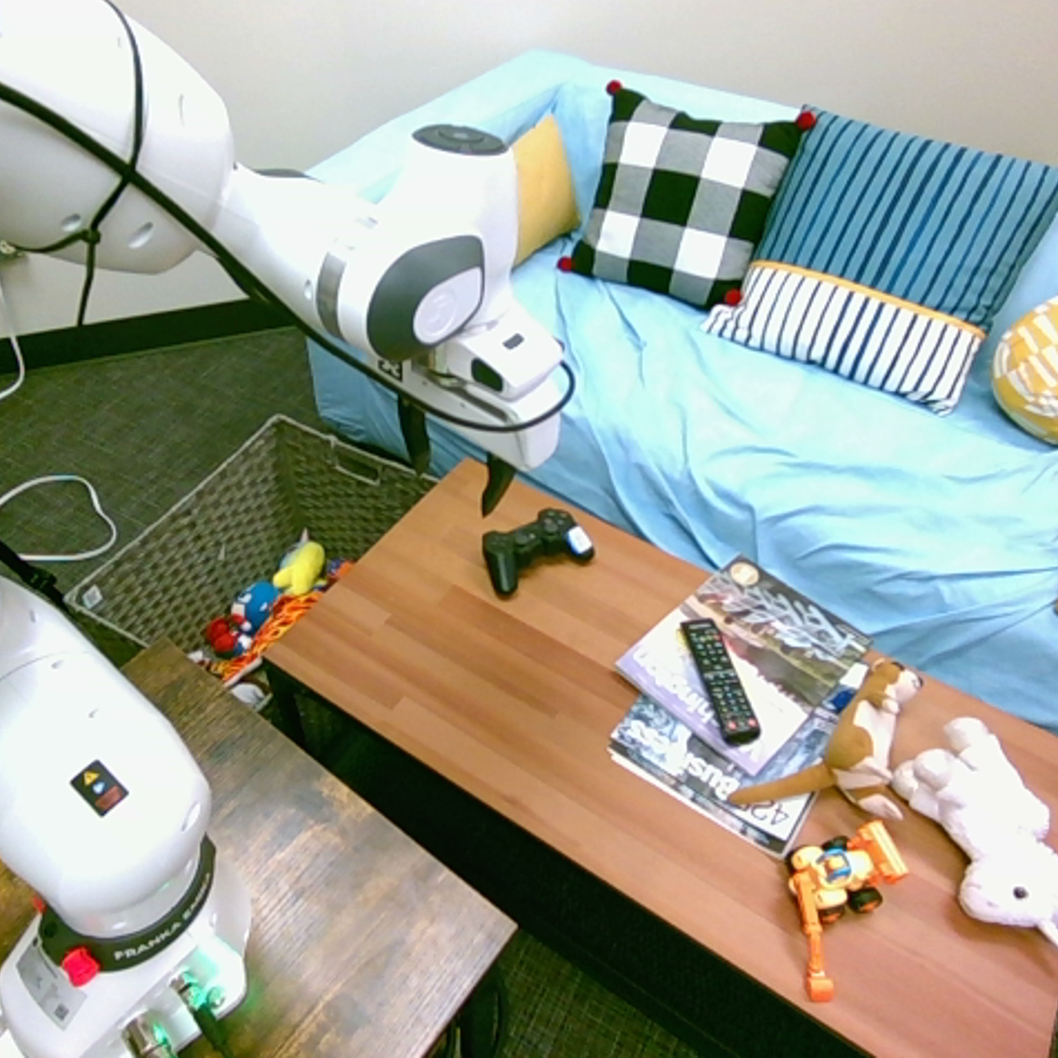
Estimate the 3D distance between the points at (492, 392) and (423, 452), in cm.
17.3
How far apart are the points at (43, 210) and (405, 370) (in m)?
0.440
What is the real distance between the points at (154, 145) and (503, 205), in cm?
30.5
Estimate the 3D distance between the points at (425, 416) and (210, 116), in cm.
46.2
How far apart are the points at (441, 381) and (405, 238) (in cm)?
19.8
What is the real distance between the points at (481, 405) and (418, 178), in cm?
20.4
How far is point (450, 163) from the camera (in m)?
0.581
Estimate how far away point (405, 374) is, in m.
0.780
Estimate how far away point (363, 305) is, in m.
0.570
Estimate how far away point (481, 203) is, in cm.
59.8
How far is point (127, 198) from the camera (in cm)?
37.1
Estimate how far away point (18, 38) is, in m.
0.313
